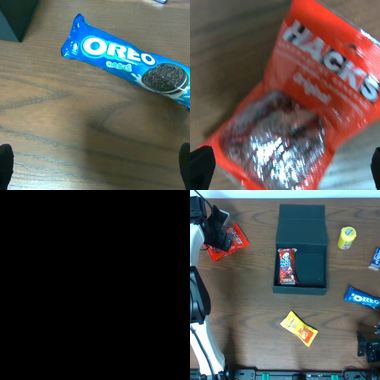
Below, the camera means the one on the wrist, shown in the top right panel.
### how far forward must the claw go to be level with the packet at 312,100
4.3 centimetres

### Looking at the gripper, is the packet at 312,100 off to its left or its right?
Right

